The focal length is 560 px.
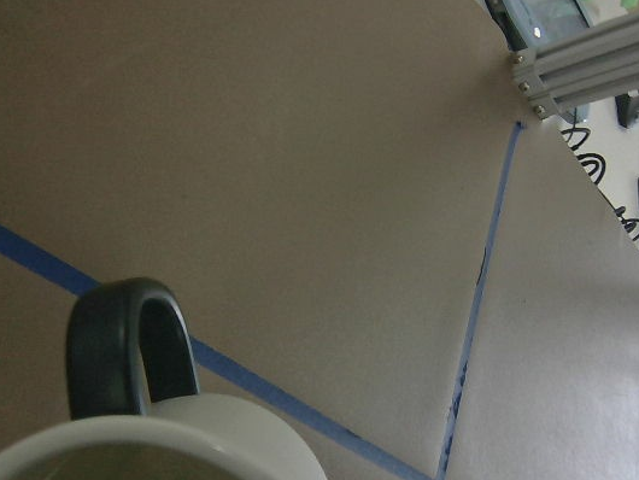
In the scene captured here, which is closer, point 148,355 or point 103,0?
point 148,355

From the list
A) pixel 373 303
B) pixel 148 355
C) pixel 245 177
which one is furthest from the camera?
pixel 373 303

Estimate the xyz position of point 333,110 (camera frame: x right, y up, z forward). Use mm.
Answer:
(9, 85, 370)

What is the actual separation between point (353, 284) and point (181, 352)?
8.43 inches

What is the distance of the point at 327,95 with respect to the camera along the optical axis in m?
0.37

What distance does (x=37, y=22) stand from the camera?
24.2cm

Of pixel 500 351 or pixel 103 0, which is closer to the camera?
pixel 103 0

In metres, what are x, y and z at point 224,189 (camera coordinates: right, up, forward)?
(-0.051, 0.027, 0.301)

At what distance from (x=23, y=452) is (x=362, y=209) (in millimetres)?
294

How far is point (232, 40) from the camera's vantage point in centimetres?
31.6

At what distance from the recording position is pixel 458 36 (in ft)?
1.62

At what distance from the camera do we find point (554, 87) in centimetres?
54.0

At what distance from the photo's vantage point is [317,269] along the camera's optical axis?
342 millimetres

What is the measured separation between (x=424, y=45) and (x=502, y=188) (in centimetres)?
14.9

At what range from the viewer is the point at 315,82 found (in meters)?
0.36

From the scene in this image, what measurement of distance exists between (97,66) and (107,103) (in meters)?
0.02

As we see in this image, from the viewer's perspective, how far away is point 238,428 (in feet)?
0.45

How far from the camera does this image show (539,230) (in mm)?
558

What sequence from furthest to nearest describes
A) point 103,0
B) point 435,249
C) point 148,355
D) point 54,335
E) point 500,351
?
point 500,351, point 435,249, point 103,0, point 54,335, point 148,355

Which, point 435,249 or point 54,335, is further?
point 435,249

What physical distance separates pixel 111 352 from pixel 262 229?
20.5 centimetres

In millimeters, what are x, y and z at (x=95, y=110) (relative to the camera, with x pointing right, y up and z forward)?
(-103, 60, 256)
